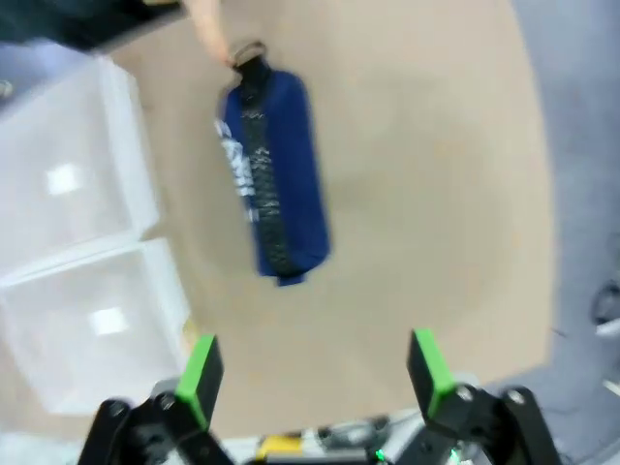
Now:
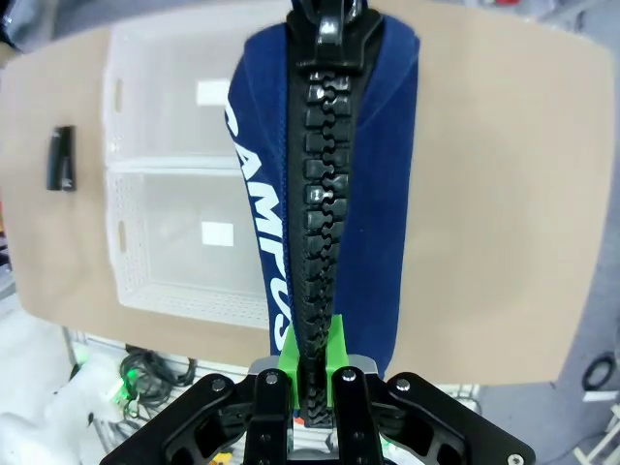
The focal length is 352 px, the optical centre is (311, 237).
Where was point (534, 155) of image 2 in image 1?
[424, 119]
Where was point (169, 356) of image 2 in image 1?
hidden
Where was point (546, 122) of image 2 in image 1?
[428, 73]
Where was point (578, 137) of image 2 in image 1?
[477, 76]
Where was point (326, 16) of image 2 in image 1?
moved
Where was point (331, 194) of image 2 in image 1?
moved
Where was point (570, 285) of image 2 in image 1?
[525, 255]
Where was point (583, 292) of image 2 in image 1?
[545, 256]
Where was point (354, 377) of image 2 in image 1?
on the gripper
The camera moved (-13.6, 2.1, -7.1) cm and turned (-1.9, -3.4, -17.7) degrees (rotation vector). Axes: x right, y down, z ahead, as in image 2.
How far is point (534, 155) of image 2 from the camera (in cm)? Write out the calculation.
Match in image 1: (424, 119)
Lens distortion: too large to triangulate
Depth ≈ 42.8 cm
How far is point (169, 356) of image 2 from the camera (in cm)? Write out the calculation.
Match in image 1: hidden, so can't triangulate
Depth ≈ 76.1 cm
